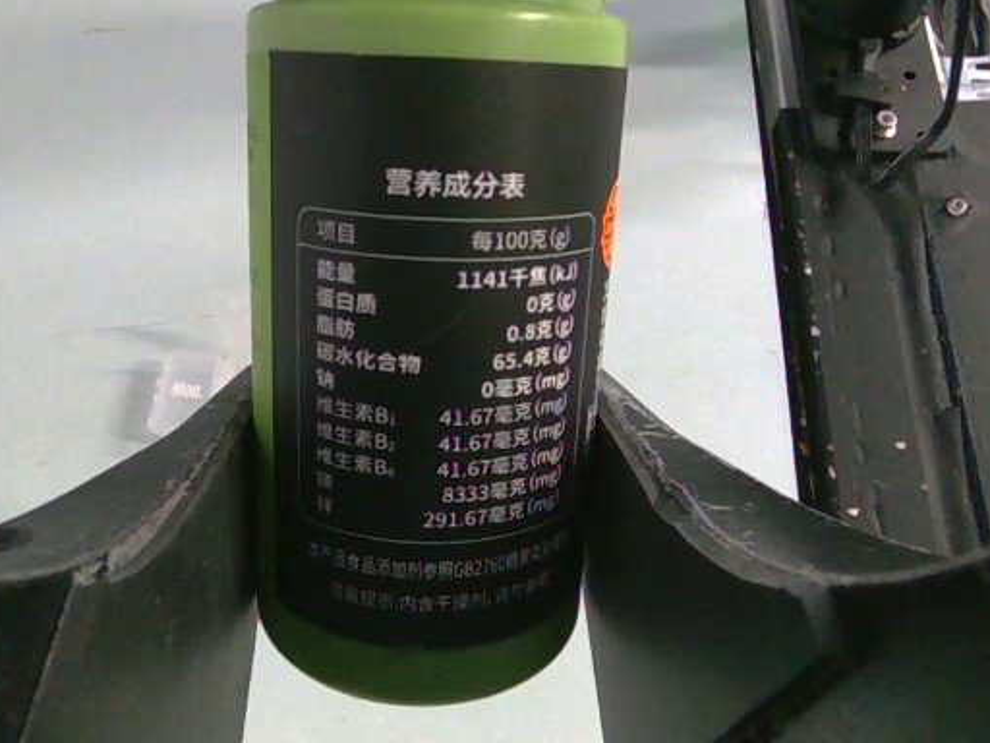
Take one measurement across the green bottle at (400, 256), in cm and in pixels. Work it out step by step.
True span ≈ 4.5 cm
Opposite edges: (252, 261), (610, 251)
Span in pixels = √((610 − 252)² + (261 − 251)²) = 358 px
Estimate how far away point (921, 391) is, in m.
0.374
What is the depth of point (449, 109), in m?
0.089
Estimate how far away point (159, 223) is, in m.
0.444
